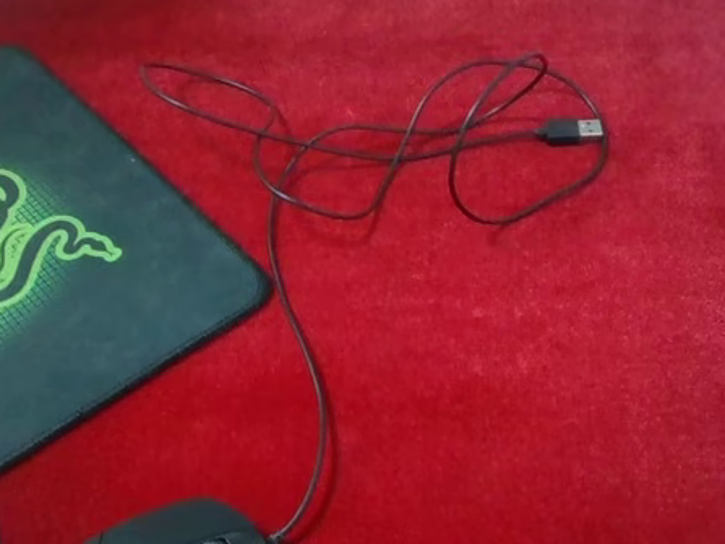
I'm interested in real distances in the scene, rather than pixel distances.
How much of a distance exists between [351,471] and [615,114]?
0.863ft

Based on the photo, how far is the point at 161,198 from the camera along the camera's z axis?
51.1cm

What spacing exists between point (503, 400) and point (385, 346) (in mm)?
59

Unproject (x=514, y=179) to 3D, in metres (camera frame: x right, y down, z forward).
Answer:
(0.079, -0.048, 0.515)

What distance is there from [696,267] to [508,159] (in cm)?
11.3

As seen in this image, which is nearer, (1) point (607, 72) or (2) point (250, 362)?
(2) point (250, 362)

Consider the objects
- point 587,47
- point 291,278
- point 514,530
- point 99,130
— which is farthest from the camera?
point 587,47

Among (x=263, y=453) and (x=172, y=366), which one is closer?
(x=263, y=453)

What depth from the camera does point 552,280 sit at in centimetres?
46.8

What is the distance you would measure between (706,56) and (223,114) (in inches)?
10.95

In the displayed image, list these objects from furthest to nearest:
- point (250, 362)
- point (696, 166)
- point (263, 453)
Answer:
1. point (696, 166)
2. point (250, 362)
3. point (263, 453)

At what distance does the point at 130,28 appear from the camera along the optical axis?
616 millimetres

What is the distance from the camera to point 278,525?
388 mm

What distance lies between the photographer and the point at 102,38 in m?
0.610

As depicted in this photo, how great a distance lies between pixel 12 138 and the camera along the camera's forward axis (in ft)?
1.794

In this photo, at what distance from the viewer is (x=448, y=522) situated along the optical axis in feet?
1.266

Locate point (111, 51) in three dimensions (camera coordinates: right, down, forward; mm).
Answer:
(-153, -134, 601)

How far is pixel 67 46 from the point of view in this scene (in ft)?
1.989

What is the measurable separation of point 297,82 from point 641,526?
0.321 meters

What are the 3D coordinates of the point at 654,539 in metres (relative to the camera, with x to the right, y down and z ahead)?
(0.113, 0.104, 0.379)

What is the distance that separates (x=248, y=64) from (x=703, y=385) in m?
0.320

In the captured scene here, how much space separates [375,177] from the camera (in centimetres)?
52.0

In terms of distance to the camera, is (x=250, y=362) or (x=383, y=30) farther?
(x=383, y=30)
